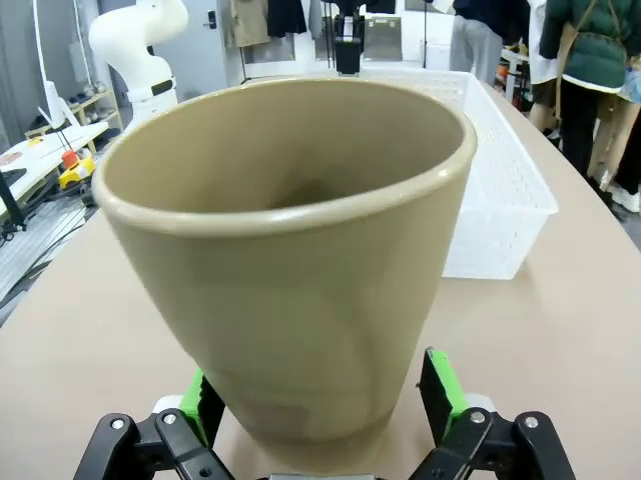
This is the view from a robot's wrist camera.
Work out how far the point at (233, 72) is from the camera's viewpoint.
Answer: 3512mm
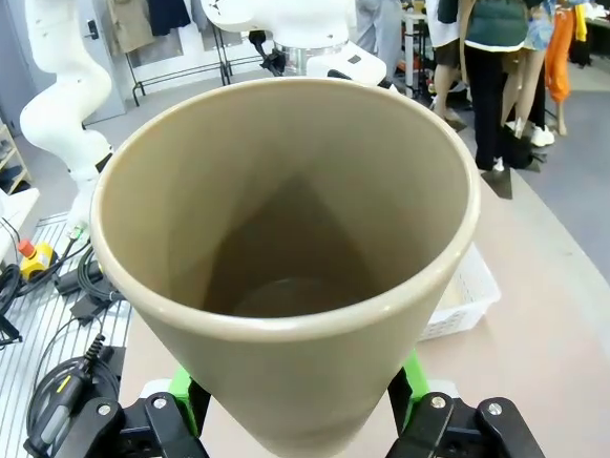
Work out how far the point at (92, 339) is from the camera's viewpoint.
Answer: 632mm
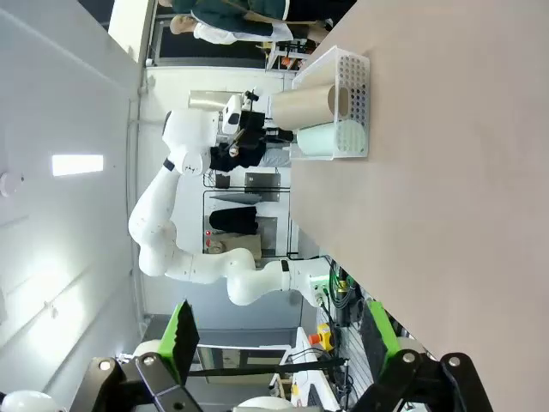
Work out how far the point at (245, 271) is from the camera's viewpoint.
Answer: 1071mm
